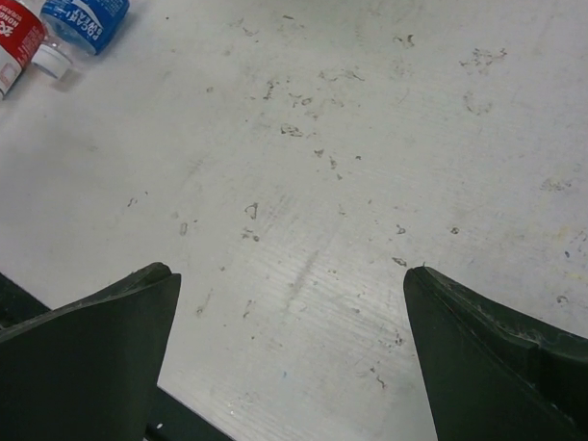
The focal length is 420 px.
The spot at pixel column 580, row 149 lies at roughly 11.7 in from the camera.
Between the spot at pixel column 539, row 287 and the spot at pixel column 265, row 142, the distance is 9.2 in.
The spot at pixel column 265, row 142 is farther from the camera than the spot at pixel column 167, row 390 by 2.7 in.
Measured from the camera, the farther of the spot at pixel column 587, row 99 and the spot at pixel column 558, row 309 is the spot at pixel column 587, row 99.
When the spot at pixel column 139, row 107 and the spot at pixel column 539, row 287 are compared by camera distance, the farther is the spot at pixel column 139, row 107.
Measured in 3D, the distance from the spot at pixel column 167, row 390 to the spot at pixel column 580, row 149 is 13.4 in.
